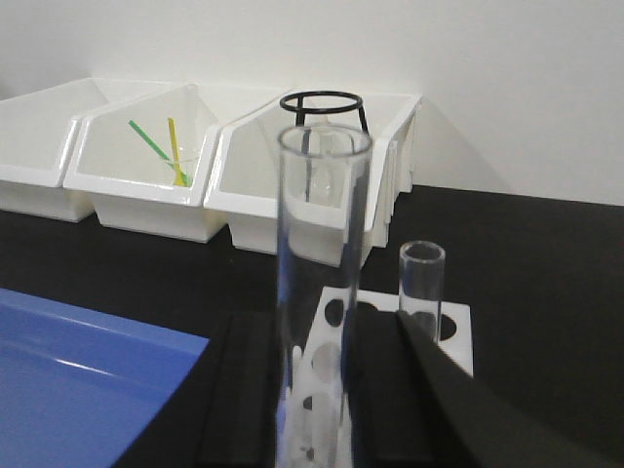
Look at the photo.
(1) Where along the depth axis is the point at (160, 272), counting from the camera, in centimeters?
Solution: It's 43.9 cm away.
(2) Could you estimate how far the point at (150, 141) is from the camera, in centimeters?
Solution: Looks like 51.9 cm.
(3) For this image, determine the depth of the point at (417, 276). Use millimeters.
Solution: Looks like 169 mm.
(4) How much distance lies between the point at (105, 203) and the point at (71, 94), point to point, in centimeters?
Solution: Close to 25.0 cm.
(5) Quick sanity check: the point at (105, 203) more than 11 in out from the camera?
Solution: Yes
